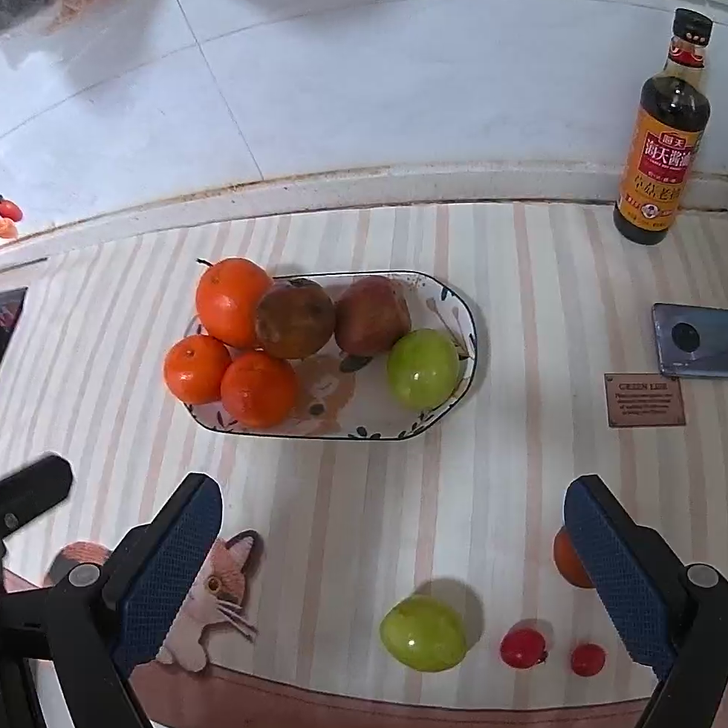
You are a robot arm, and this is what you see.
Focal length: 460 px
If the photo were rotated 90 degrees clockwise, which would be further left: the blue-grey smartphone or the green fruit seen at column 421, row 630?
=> the green fruit
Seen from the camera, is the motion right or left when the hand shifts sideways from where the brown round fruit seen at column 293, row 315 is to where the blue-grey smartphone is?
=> right
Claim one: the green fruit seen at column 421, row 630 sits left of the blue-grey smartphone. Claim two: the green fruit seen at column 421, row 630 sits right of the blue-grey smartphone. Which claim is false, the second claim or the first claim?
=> the second claim
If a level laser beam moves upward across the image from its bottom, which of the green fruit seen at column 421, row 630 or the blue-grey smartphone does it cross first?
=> the green fruit
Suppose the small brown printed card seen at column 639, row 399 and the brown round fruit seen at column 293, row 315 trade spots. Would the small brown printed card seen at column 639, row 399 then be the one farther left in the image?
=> yes
